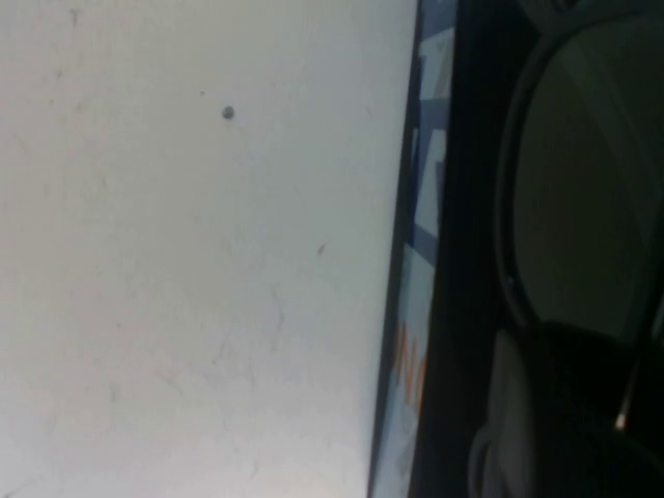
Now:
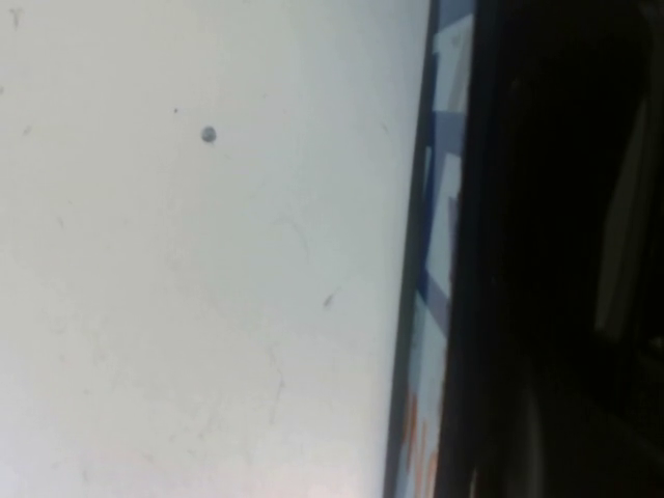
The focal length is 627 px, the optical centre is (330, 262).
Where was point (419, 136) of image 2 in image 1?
[407, 119]
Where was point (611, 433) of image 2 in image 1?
on the gripper
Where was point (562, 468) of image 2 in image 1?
on the gripper
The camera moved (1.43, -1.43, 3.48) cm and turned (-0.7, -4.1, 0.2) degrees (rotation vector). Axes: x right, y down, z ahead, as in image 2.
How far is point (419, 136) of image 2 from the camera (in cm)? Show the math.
Match in image 1: (407, 119)
Lens distortion: small
Without the rotation = (407, 119) rotated by (0.7, 4.1, -0.2) degrees = (453, 109)
Disparity in x = 453 - 419 = 34 px
Pixels from centre = 453 - 330 = 123 px
Depth = (focal length × move right - pixels from centre × move ahead) / disparity = (627 × 1.43 - 123 × 3.48) / 34 = (896.61 - 428.04) / 34 = 468.57 / 34 = 13.8 cm
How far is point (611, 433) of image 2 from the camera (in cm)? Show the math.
Match in image 1: it moves with the camera, so can't triangulate
Estimated depth ≈ 8.0 cm
